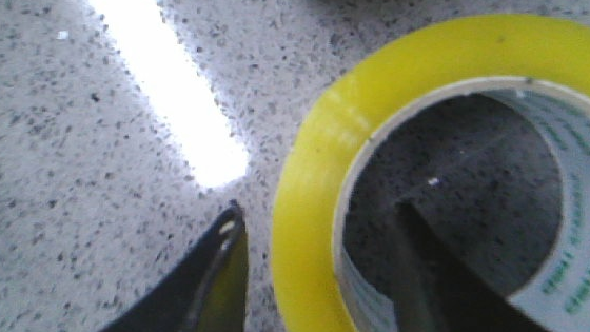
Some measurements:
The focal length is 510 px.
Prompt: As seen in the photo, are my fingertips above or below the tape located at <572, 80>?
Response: Below

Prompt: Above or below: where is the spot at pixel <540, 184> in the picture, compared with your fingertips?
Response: Above

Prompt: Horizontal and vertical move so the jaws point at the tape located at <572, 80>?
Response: Right 0.061 m; up 0.033 m

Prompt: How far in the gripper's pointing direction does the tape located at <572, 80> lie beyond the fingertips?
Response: 0.017 m

